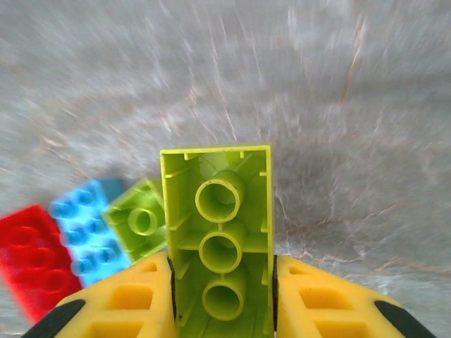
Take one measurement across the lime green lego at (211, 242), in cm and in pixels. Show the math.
True span ≈ 3.1 cm
Opposite edges: (168, 244), (273, 241)
Span in pixels = √((273 − 168)² + (244 − 241)²) = 105 px
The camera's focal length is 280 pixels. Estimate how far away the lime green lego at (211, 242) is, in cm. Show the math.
Depth = focal length × true span / span in pixels = 280 × 3.1 / 105 = 8.3 cm
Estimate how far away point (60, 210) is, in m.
0.149
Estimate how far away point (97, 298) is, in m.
0.064
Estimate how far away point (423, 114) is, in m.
0.126
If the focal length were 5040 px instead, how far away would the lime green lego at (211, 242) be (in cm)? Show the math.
Depth = focal length × true span / span in pixels = 5040 × 3.1 / 105 = 148.8 cm
